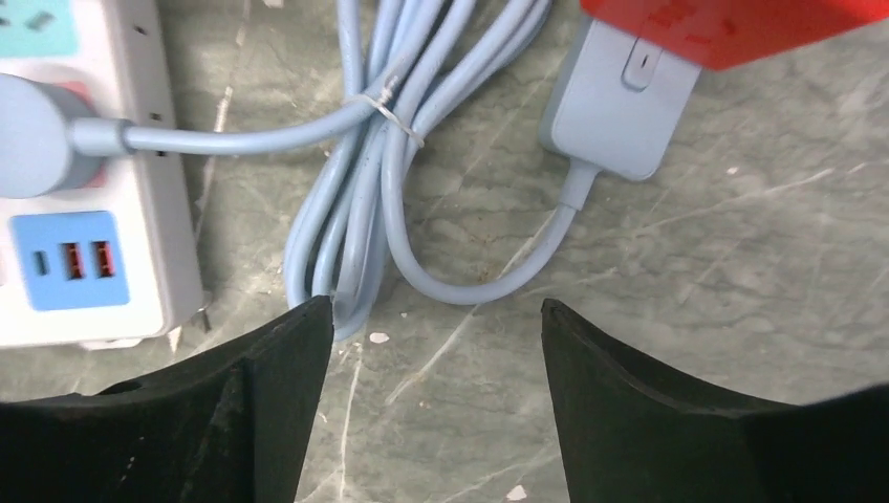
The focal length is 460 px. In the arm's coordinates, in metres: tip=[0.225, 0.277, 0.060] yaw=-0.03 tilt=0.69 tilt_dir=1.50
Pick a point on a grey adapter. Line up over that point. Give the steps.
Grey adapter: pixel (620, 105)
Where the gripper would land: (435, 289)
Error right in the picture ≈ 0.066 m
Error up in the picture ≈ 0.066 m
Picture right, in the arm's axes = (cos(yaw), sin(yaw)) = (cos(-0.03), sin(-0.03)) = (1.000, -0.030)
Picture up, in the arm's axes = (-sin(yaw), cos(yaw)) = (0.030, 1.000)
Move = error right × picture right + error up × picture up = 0.066 × (1.000, -0.030) + 0.066 × (0.030, 1.000) = (0.068, 0.064) m
New position = tip + move = (0.225, 0.277) + (0.068, 0.064) = (0.293, 0.341) m
Length of the move = √(0.068² + 0.064²) = 0.093 m
Lined up already (within 0.02 m)? 0.093 ≥ 0.02, so no
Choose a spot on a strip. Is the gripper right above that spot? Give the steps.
Strip: pixel (147, 241)
Where the gripper would land: (435, 289)
Error right in the picture ≈ -0.102 m
Error up in the picture ≈ 0.019 m
Picture right, in the arm's axes = (cos(yaw), sin(yaw)) = (cos(-0.03), sin(-0.03)) = (1.000, -0.030)
Picture up, in the arm's axes = (-sin(yaw), cos(yaw)) = (0.030, 1.000)
Move = error right × picture right + error up × picture up = -0.102 × (1.000, -0.030) + 0.019 × (0.030, 1.000) = (-0.101, 0.022) m
New position = tip + move = (0.225, 0.277) + (-0.101, 0.022) = (0.124, 0.299) m
Length of the move = √((-0.101)² + 0.022²) = 0.103 m
Lined up (within 0.02 m)? 0.103 ≥ 0.02, so no
